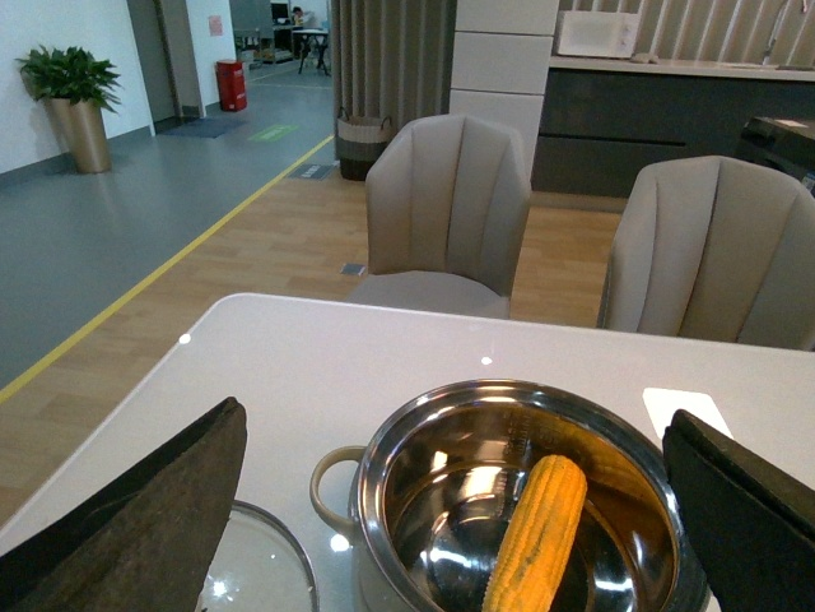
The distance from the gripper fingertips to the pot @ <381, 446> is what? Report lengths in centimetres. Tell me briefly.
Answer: Around 29.9cm, I'd say.
